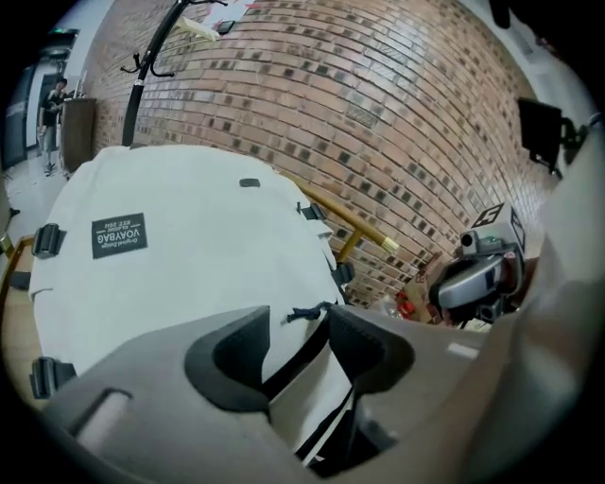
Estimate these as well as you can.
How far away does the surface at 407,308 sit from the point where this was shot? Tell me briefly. 62.4 cm.
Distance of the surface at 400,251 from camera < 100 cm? Yes.
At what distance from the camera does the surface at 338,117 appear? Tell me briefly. Its depth is about 44.8 cm.
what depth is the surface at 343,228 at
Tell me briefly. Maybe 66.2 cm.
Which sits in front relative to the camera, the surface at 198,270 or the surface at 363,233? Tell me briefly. the surface at 198,270
